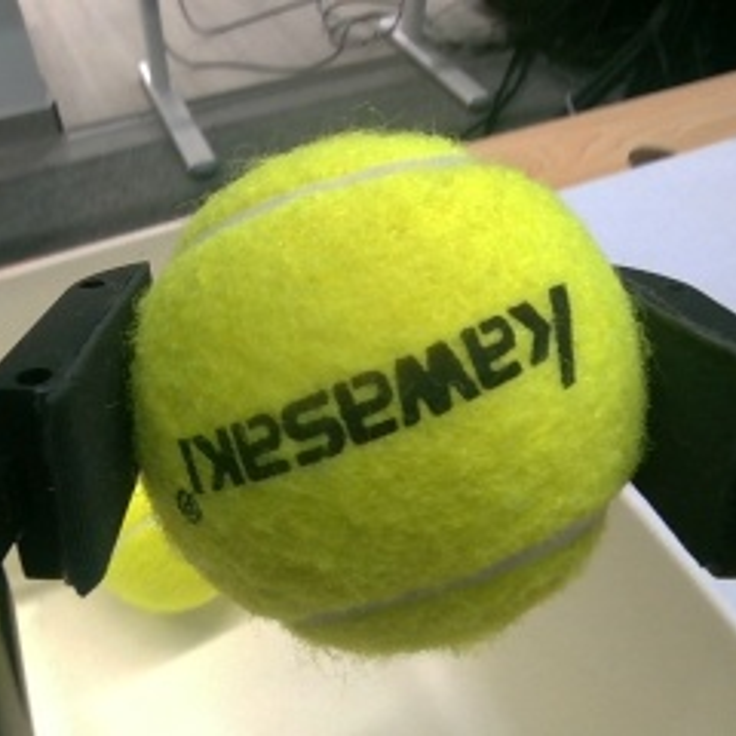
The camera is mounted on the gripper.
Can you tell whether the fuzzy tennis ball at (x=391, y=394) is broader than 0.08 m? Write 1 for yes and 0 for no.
0
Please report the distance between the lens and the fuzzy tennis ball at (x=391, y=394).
I'd estimate 5.7 cm.
